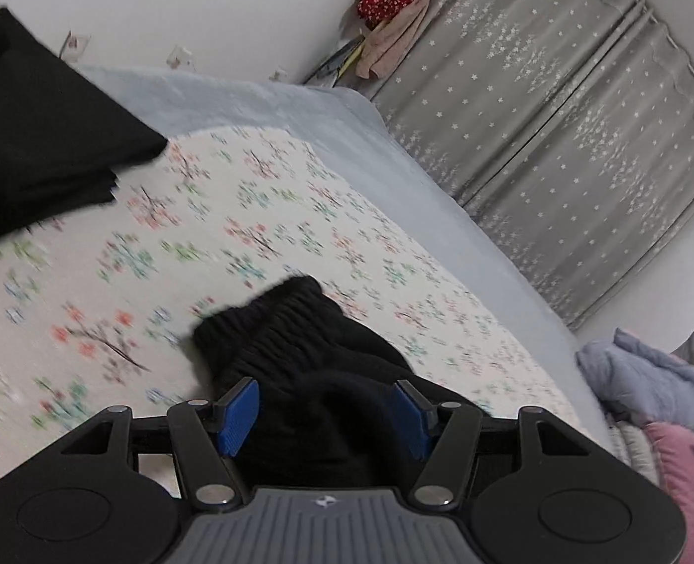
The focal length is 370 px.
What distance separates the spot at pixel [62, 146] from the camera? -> 176 millimetres
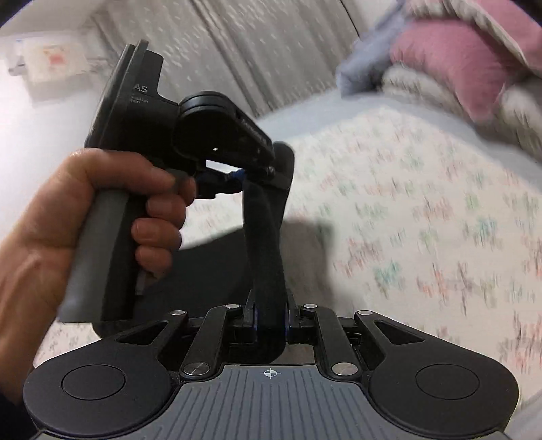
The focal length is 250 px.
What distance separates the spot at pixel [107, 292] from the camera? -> 119 millimetres
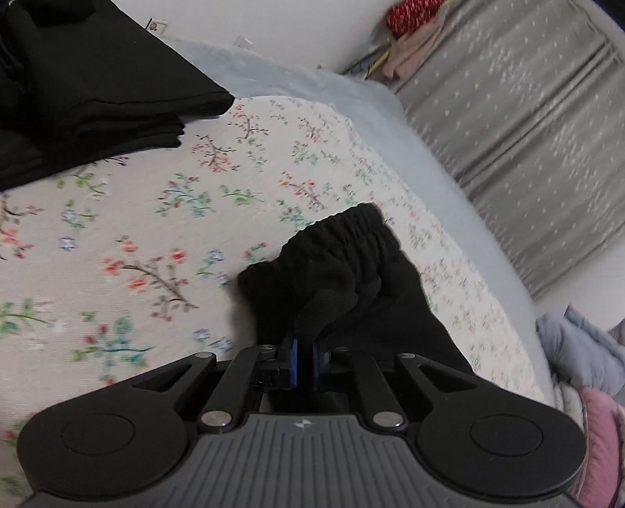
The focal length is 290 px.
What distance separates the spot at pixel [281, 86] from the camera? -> 413 millimetres
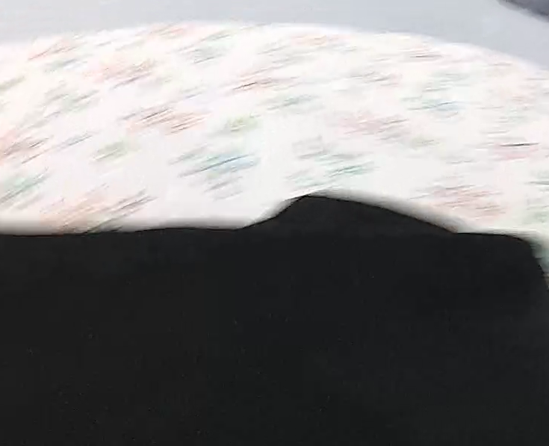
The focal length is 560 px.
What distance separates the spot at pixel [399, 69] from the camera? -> 505 millimetres
